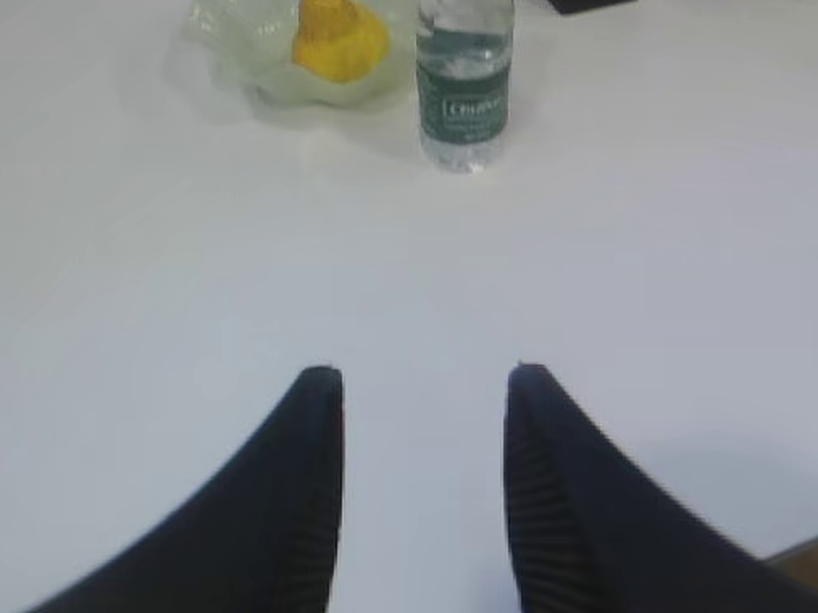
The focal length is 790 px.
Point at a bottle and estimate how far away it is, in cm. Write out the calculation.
Position in the image: (467, 10)
Endpoints: (418, 29), (512, 34)
Apparent size = √((512 − 418)² + (34 − 29)²) = 94 px
True size ≈ 5.6 cm
Distance from the camera = focal length × true size / apparent size = 790 × 5.6 / 94 = 47.1 cm
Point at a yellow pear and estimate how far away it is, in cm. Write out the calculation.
Position in the image: (341, 42)
Endpoints: (299, 14), (376, 64)
Apparent size = √((376 − 299)² + (64 − 14)²) = 92 px
True size ≈ 6.6 cm
Distance from the camera = focal length × true size / apparent size = 790 × 6.6 / 92 = 56.7 cm
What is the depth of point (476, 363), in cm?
43.0
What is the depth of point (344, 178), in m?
0.54
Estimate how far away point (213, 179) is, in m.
0.55
